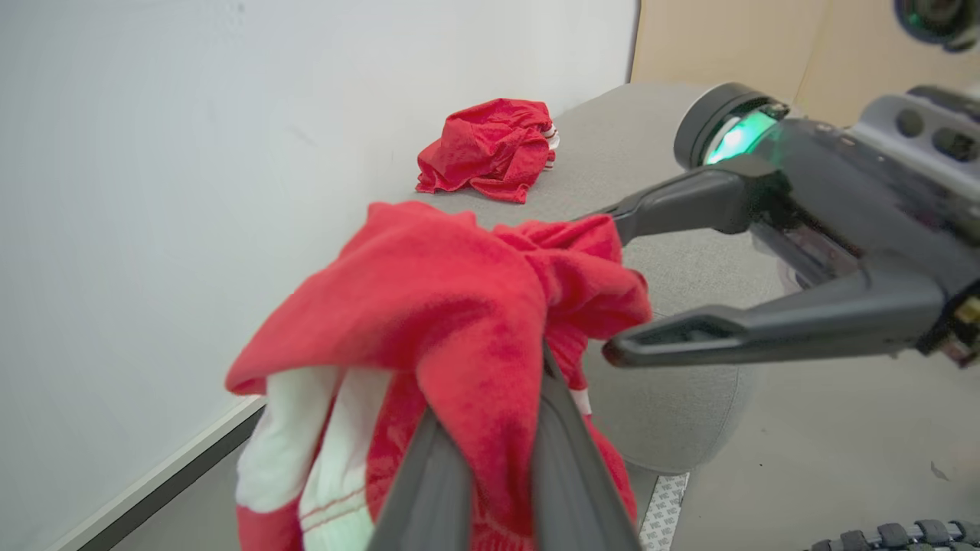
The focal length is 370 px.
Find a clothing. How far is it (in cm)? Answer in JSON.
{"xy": [491, 154], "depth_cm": 51.0}
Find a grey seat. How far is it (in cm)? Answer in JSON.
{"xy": [664, 410], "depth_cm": 41.0}
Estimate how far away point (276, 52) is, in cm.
49.4
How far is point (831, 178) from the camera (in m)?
0.108
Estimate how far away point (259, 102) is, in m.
0.498
